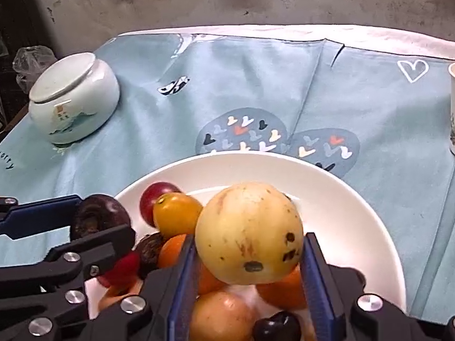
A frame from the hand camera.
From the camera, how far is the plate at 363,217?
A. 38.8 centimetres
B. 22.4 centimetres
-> B
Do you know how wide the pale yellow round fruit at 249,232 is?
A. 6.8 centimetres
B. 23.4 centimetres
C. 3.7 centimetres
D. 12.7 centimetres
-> C
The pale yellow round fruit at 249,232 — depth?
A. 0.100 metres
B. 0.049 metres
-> A
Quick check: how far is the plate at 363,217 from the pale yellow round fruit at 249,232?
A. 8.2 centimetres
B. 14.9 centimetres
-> B
